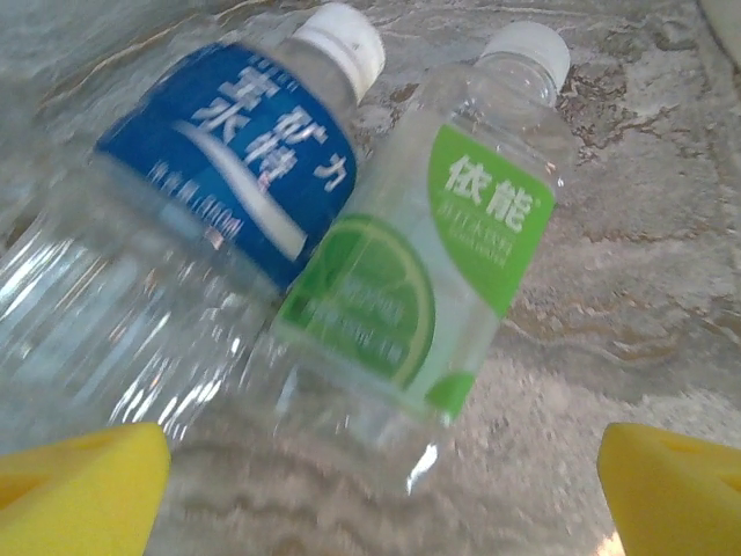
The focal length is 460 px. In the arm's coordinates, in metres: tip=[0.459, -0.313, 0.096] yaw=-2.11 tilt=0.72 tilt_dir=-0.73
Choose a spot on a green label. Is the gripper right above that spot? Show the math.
Green label: pixel (440, 266)
Going straight down, the gripper lands at: (349, 428)
Error right in the image: about 0.018 m
Error up in the image: about 0.044 m
Image right, in the arm's axes = (cos(yaw), sin(yaw)) = (cos(-2.11), sin(-2.11)) = (-0.513, -0.858)
Image up, in the arm's axes = (-sin(yaw), cos(yaw)) = (0.858, -0.513)
Move = error right * image right + error up * image up = 0.018 * (-0.513, -0.858) + 0.044 * (0.858, -0.513) = (0.029, -0.038) m
Target = tip + move = (0.459, -0.313) + (0.029, -0.038) = (0.488, -0.351) m
Distance to move = sqrt(0.029^2 + (-0.038)^2) = 0.048 m
Lined up (within 0.02 m)? 0.048 >= 0.02, so no
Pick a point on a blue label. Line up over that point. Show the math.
Blue label: pixel (220, 197)
Going straight down, the gripper lands at: (349, 428)
Error right in the image: about -0.039 m
Error up in the image: about 0.059 m
Image right, in the arm's axes = (cos(yaw), sin(yaw)) = (cos(-2.11), sin(-2.11)) = (-0.513, -0.858)
Image up, in the arm's axes = (-sin(yaw), cos(yaw)) = (0.858, -0.513)
Move = error right * image right + error up * image up = -0.039 * (-0.513, -0.858) + 0.059 * (0.858, -0.513) = (0.071, 0.003) m
Target = tip + move = (0.459, -0.313) + (0.071, 0.003) = (0.530, -0.310) m
Distance to move = sqrt(0.071^2 + 0.003^2) = 0.071 m
Lined up before moving (within 0.02 m)? 0.071 >= 0.02, so no
